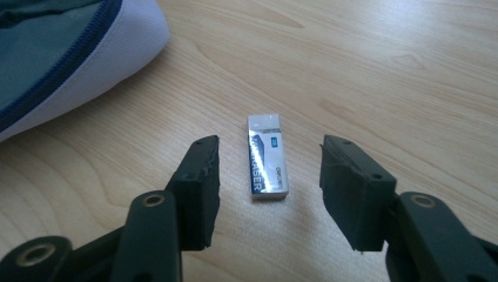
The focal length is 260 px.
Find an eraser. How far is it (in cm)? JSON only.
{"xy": [267, 155], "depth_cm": 12.8}
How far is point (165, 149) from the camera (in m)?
0.14
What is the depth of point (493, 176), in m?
0.13
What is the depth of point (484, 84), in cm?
15.9
